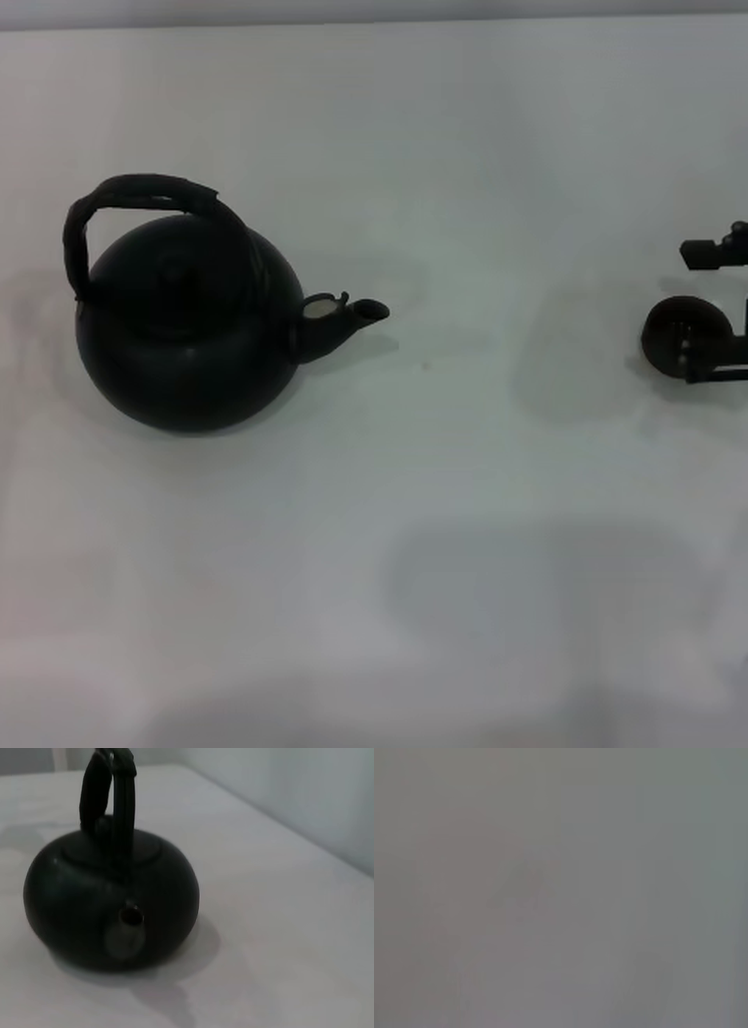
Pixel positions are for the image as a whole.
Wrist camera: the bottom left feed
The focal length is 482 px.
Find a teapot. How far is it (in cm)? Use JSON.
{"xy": [109, 904], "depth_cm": 30.5}
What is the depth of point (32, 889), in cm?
32.9
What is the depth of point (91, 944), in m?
0.314
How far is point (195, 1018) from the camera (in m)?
0.322
